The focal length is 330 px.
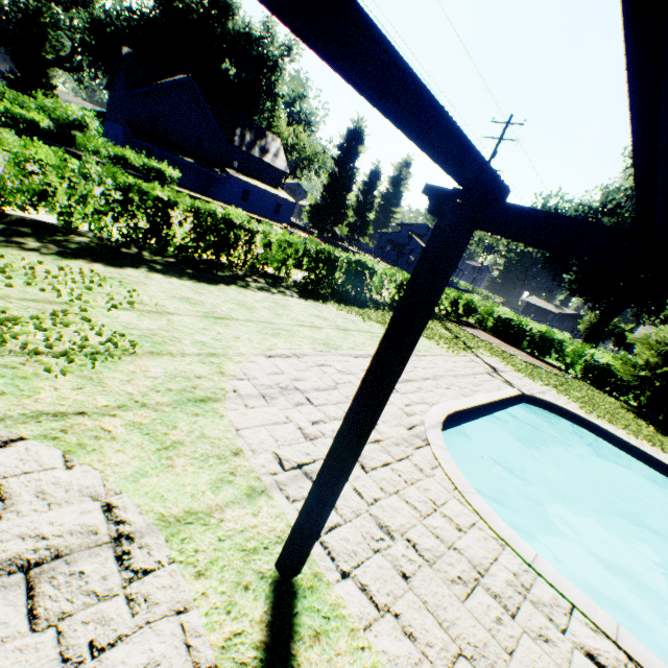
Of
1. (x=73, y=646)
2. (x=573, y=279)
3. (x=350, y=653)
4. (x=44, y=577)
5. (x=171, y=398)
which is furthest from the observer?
(x=573, y=279)

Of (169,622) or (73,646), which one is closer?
(73,646)

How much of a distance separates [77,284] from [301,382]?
170 inches

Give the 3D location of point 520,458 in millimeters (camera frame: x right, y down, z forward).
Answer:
(6912, 4627, 12391)

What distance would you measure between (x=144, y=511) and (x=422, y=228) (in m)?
74.2

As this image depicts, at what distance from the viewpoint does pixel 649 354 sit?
15.9 metres

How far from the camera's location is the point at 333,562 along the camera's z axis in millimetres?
2926

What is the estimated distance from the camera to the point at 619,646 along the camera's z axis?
3.26 m

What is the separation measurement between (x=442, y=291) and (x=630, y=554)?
13454 millimetres

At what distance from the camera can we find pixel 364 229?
63375 millimetres

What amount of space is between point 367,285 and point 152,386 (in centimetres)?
1267

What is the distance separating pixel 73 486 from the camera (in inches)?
104

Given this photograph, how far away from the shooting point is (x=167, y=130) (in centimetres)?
3784

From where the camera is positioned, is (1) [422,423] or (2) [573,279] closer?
(1) [422,423]

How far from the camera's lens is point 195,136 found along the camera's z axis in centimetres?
3981

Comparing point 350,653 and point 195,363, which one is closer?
point 350,653

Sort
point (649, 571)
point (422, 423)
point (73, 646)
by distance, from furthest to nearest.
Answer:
point (649, 571)
point (422, 423)
point (73, 646)

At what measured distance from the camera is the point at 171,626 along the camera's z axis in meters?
2.09

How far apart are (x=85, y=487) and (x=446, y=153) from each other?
3438 mm

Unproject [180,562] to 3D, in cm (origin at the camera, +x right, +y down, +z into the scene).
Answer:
(-113, 168, 246)

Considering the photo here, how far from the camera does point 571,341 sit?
20.7 meters

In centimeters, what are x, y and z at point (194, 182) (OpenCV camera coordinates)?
(-1755, -1913, 4206)

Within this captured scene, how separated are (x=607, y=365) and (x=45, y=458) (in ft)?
81.0
